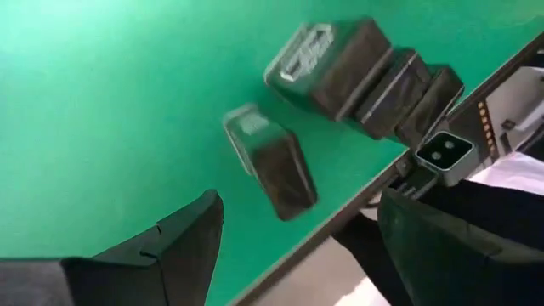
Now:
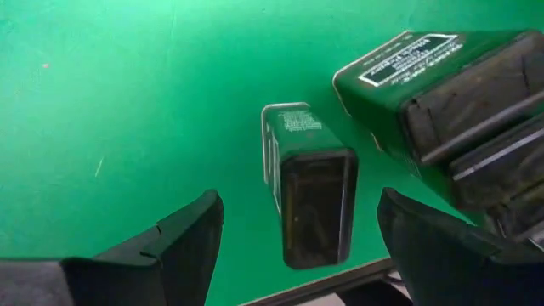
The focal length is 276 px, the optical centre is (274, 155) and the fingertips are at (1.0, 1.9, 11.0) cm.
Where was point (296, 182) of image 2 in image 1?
[265, 167]
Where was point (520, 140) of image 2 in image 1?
[389, 85]
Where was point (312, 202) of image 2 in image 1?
[278, 173]
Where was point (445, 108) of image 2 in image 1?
[334, 84]
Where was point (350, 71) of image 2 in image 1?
[275, 71]
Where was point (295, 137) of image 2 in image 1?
[254, 137]
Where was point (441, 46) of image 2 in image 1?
[324, 38]
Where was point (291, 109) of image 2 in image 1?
[244, 114]
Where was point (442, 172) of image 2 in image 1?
[353, 119]
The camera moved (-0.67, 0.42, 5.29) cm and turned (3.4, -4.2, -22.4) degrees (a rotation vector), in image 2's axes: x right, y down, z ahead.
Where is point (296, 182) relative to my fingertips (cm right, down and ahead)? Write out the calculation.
Match in image 1: (265, 167)
Lens distortion: small
With the camera's turn undone = (265, 167) rotated by (-3.4, 4.2, 22.4) degrees = (278, 183)
Shift in x = 278 - 296 = -18 px
Pixels from centre = 278 - 274 = 4 px
Depth = (focal length × move right - pixels from centre × move ahead) / shift = (276 × (-0.67) - 4 × 5.29) / (-18) = (-184.92 - 21.16) / (-18) = -206.08 / (-18) = 11.4 cm
Right of the camera = (x - centre x) × depth / focal length = (296 - 274) × 11.4 / 276 = 0.9 cm
Down from the camera = (y - centre y) × depth / focal length = (182 - 155) × 11.4 / 276 = 1.1 cm
Offset = (right, down, depth) - fingertips = (0.9, 1.1, 11.4) - (1.0, 1.9, 11.0) = (-0.1, -0.8, 0.4) cm
Is that point where the fingertips would close? maybe
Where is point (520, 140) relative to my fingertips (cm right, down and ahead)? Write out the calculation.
Match in image 1: (389, 85)
Lens distortion: small
With the camera's turn undone = (389, 85) rotated by (-3.4, 4.2, 22.4) degrees = (428, 154)
Shift in x = 428 - 520 = -92 px
Pixels from centre = 428 - 274 = 154 px
Depth = (focal length × move right - pixels from centre × move ahead) / shift = (276 × (-0.67) - 154 × 5.29) / (-92) = (-184.92 - 814.66) / (-92) = -999.58 / (-92) = 10.9 cm
Right of the camera ≈ 9.9 cm
Down from the camera ≈ -0.6 cm
Offset = (right, down, depth) - fingertips = (9.9, -0.6, 10.9) - (1.0, 1.9, 11.0) = (8.9, -2.5, -0.1) cm
Is that point where the fingertips would close? no
